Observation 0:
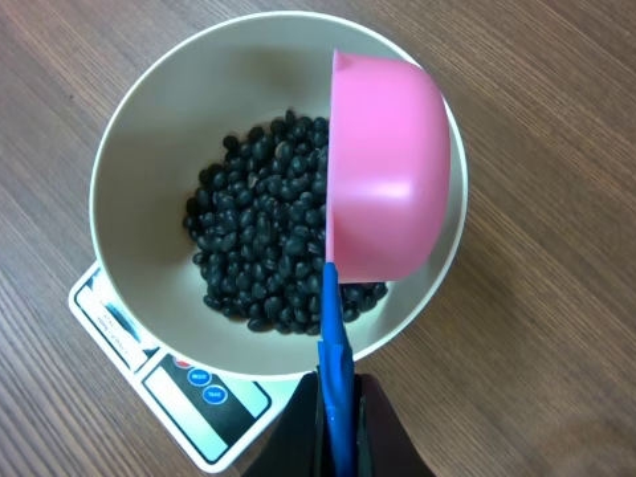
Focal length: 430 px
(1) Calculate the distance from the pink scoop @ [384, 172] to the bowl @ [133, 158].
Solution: 14.6 centimetres.
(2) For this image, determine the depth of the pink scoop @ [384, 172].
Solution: 12.3 centimetres.
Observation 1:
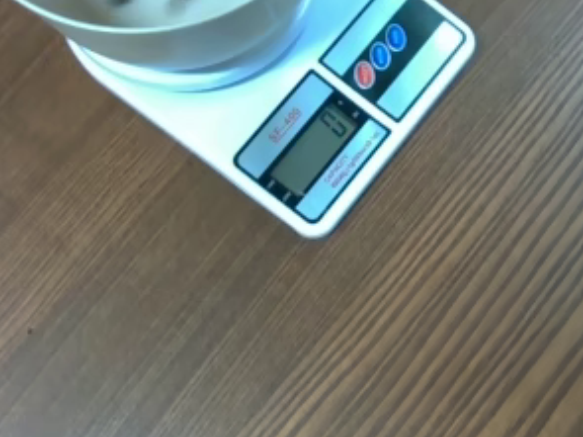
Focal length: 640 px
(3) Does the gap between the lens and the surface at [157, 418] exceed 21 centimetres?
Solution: Yep.
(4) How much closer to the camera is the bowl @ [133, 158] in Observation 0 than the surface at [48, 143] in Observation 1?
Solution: 16.5 centimetres.
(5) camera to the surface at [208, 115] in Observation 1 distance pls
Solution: 34.7 centimetres.
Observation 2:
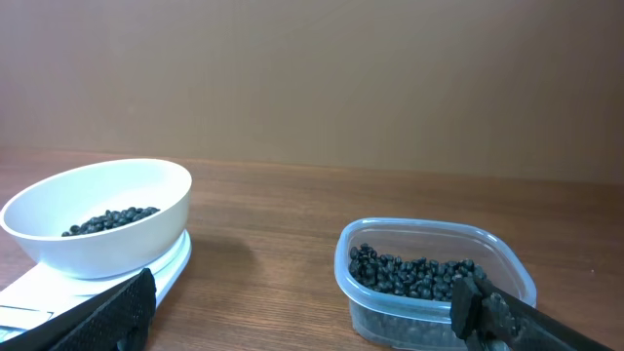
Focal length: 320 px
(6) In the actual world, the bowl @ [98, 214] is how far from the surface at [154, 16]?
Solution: 37.5 centimetres.
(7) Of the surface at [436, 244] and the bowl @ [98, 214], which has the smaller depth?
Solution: The surface at [436, 244].
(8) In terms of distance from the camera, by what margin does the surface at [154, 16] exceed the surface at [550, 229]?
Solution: 11.2 centimetres.
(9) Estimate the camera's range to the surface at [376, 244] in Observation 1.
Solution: 34.1 centimetres.
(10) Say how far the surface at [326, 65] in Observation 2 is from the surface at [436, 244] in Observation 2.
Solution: 36.1 centimetres.
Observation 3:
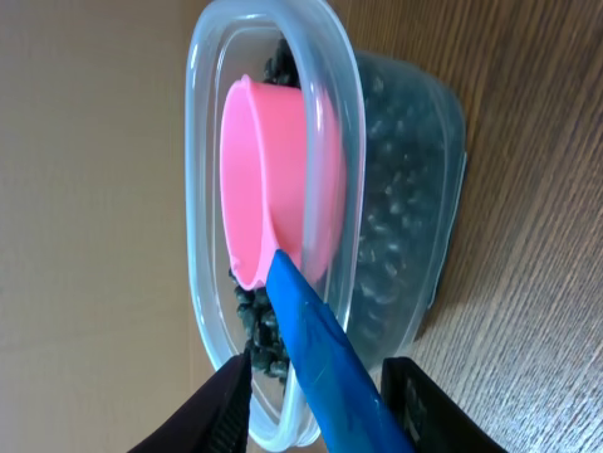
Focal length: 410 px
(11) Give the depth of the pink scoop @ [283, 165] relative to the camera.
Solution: 12.2 centimetres.
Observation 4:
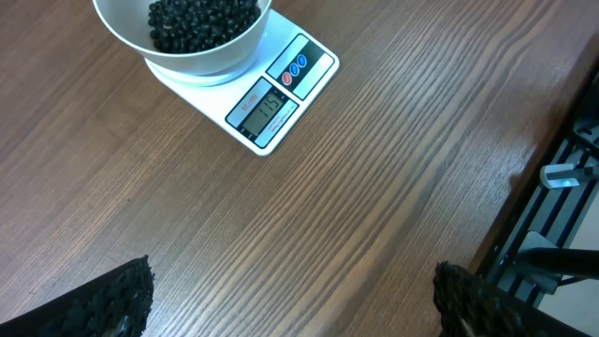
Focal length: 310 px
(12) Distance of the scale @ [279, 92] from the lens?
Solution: 34.3 centimetres.
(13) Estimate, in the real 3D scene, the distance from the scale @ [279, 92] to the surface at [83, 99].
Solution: 23.0 centimetres.
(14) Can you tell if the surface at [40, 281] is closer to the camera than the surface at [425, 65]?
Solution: Yep.
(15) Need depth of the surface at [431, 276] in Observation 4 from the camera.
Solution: 32.4 centimetres.
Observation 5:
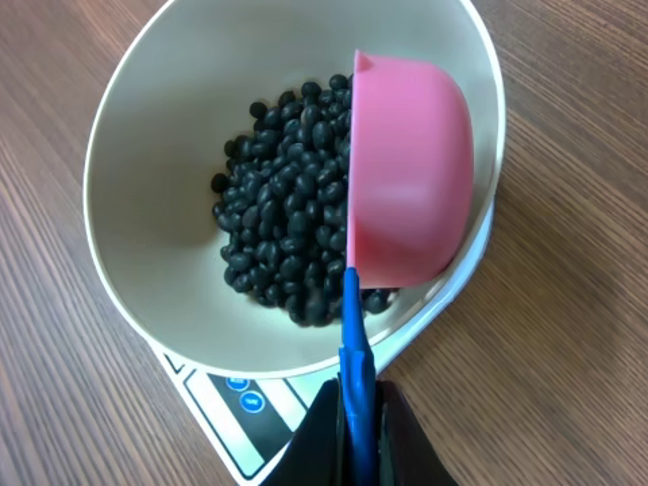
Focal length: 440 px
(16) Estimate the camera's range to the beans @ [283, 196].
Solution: 20.0 centimetres.
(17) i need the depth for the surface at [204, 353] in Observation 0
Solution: 18.7 centimetres.
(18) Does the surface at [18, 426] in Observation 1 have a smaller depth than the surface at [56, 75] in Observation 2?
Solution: Yep.
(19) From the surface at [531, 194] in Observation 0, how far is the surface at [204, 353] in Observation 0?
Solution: 21.8 centimetres.
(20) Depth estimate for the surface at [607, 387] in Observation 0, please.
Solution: 24.2 centimetres.
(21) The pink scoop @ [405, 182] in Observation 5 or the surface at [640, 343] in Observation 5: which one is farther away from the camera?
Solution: The surface at [640, 343] in Observation 5.
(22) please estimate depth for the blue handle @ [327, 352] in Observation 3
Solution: 8.5 centimetres.
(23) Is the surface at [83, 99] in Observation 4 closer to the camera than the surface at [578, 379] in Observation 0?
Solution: Nope.
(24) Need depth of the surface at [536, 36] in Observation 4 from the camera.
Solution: 39.4 centimetres.
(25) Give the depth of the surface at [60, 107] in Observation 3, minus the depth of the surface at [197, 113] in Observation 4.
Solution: 6.2 centimetres.
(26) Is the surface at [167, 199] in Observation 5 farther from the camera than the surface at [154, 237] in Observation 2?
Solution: Nope.
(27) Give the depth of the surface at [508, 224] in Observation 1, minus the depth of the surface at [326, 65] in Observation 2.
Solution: -21.9 centimetres.
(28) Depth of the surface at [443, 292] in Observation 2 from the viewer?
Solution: 29.6 centimetres.
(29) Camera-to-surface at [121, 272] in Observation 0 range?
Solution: 19.9 centimetres.
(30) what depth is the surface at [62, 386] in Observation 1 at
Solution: 34.2 centimetres.
